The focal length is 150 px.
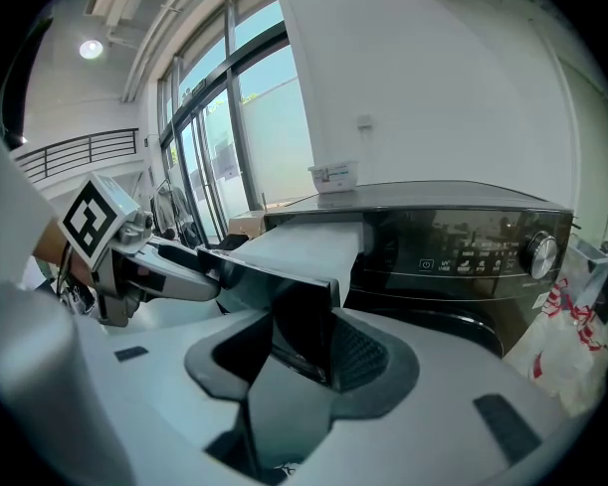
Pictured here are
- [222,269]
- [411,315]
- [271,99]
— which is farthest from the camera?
[271,99]

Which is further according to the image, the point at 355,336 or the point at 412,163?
the point at 412,163

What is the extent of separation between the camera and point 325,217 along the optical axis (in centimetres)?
23.1

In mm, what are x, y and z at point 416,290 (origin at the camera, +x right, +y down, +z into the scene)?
(163, 71, 184)

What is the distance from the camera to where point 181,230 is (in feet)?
7.378

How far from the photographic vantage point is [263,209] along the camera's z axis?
66.99 inches

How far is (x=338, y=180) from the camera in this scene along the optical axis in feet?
1.425

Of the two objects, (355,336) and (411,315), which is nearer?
(355,336)

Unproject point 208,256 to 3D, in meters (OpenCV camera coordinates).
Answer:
(-0.099, 0.015, 0.141)

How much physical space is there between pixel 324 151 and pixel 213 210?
201.0 centimetres

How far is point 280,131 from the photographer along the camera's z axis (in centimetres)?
121.2

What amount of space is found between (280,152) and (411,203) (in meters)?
1.452

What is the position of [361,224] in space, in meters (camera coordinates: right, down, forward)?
(0.085, -0.027, 0.210)

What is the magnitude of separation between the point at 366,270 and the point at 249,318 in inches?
7.34

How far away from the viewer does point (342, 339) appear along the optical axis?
0.081m

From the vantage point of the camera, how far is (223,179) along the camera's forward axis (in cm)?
181.9

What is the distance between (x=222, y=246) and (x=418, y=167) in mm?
1554

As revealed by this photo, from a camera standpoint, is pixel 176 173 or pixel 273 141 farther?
pixel 176 173

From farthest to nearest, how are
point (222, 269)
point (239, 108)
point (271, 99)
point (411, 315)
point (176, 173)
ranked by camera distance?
point (176, 173), point (239, 108), point (271, 99), point (411, 315), point (222, 269)

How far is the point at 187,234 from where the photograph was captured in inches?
92.27

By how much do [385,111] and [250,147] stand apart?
1373 mm

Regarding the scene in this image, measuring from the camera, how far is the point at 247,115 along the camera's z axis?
128.5cm

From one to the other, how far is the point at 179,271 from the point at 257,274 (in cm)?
8.9
